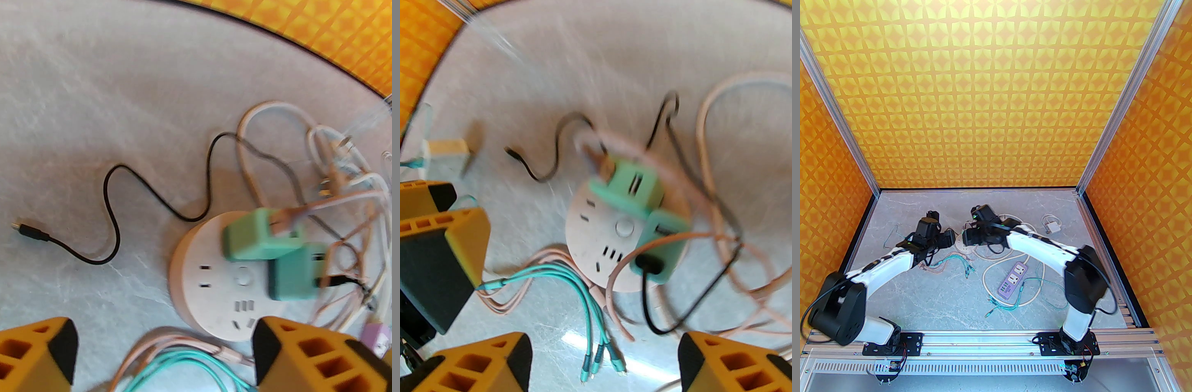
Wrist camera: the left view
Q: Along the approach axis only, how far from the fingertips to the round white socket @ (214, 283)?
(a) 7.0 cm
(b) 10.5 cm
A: a
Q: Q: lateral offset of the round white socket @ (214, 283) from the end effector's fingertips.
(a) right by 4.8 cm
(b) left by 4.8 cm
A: a
